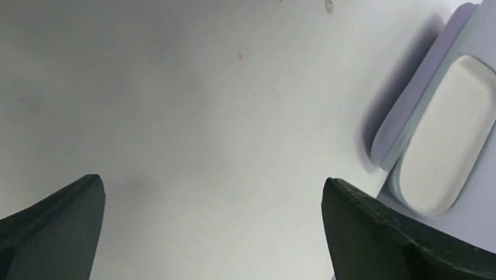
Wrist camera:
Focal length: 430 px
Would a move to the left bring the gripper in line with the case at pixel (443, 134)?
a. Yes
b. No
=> b
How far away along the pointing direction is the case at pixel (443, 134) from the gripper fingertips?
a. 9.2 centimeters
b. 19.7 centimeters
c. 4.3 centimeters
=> b
